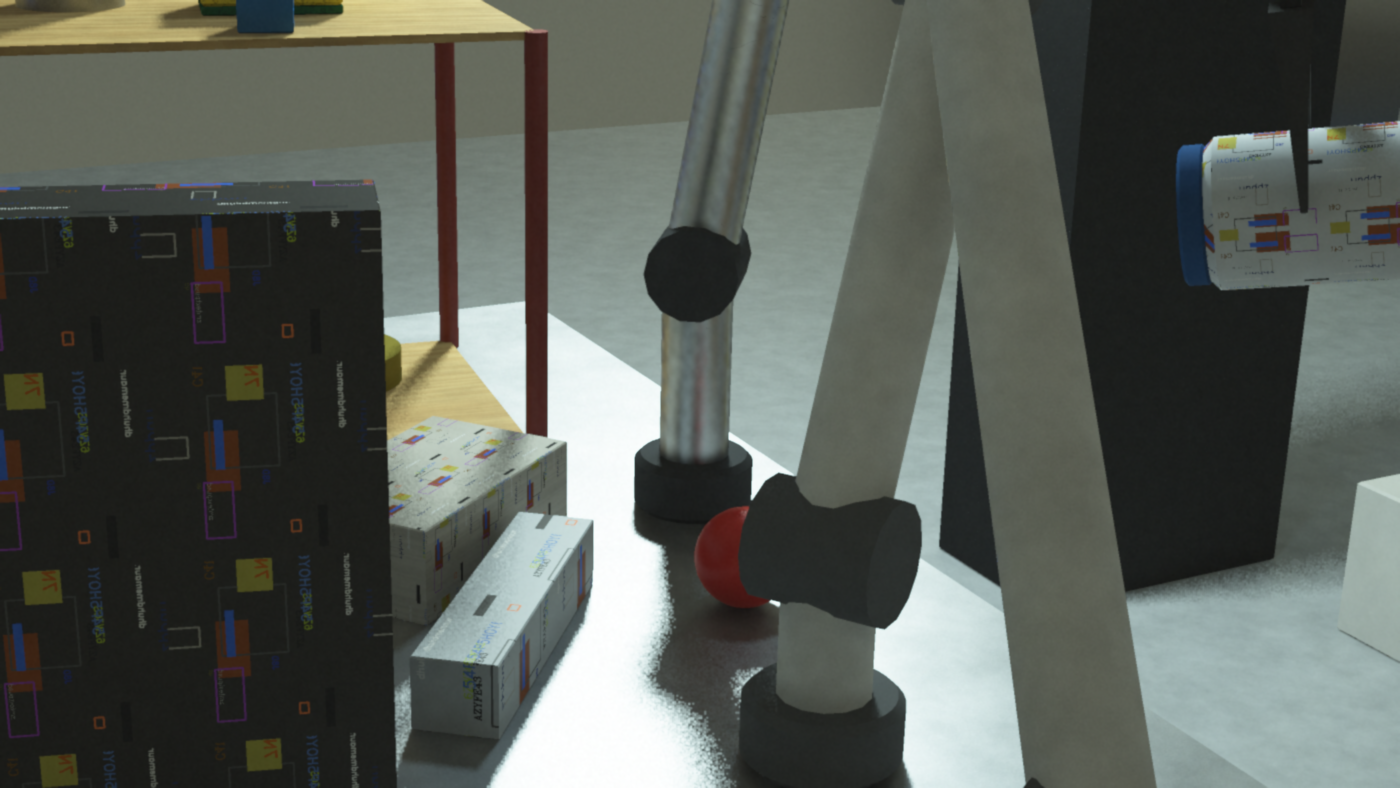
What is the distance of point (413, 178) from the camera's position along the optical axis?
5.663 metres

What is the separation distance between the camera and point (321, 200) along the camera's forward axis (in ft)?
2.604

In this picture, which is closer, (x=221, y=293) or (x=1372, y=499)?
(x=221, y=293)

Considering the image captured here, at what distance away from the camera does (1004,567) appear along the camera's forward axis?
75.7 cm

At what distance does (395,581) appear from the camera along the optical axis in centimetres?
108.1

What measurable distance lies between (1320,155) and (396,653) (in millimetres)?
579

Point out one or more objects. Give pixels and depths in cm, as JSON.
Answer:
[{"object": "box", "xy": [502, 627], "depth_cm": 99.0}]

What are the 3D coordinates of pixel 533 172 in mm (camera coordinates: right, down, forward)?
(-106, -141, 1261)

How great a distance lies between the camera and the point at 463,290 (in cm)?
458.1

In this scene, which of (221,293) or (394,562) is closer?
(221,293)

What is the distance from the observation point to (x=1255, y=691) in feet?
9.073

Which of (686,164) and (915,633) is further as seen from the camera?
(686,164)

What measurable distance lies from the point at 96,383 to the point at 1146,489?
243.0 cm

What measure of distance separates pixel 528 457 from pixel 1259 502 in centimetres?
221.7

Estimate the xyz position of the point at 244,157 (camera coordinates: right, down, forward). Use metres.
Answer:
(-1.353, -0.703, 5.870)

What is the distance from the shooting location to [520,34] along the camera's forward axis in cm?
123.6

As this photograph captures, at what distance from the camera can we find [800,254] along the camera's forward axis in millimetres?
4965

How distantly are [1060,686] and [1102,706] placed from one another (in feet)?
0.054
